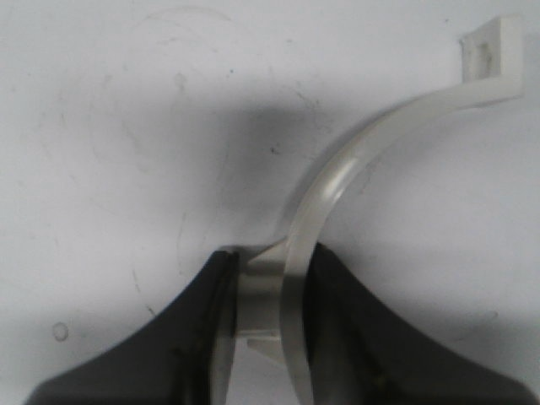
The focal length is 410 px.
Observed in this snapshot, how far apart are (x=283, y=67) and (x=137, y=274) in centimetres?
7.5

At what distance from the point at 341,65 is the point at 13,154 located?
9.9cm

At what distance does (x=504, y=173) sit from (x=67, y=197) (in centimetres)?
12.9

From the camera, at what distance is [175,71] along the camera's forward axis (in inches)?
4.76

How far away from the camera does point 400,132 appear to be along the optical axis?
116 millimetres

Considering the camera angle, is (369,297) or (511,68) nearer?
(369,297)

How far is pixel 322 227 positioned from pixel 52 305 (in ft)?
0.274

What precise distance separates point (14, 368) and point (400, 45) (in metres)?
0.149

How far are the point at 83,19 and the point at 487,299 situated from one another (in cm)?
14.4

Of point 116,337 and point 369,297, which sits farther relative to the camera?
point 116,337

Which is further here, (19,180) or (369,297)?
(19,180)

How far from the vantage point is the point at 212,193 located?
0.123m

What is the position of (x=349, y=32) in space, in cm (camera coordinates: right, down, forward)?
(2.3, -4.4, 12.1)

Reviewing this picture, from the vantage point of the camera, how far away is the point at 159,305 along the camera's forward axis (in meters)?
0.124

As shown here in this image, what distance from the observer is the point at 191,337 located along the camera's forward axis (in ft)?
0.242

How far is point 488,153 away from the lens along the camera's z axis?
0.122 metres

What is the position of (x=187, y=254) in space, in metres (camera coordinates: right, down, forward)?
(-0.025, 0.021, 0.123)

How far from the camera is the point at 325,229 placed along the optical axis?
0.405ft

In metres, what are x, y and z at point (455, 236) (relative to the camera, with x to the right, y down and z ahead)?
(0.055, 0.016, 0.124)

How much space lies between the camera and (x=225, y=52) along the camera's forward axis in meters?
0.121

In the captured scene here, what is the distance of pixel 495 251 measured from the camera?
0.124 m
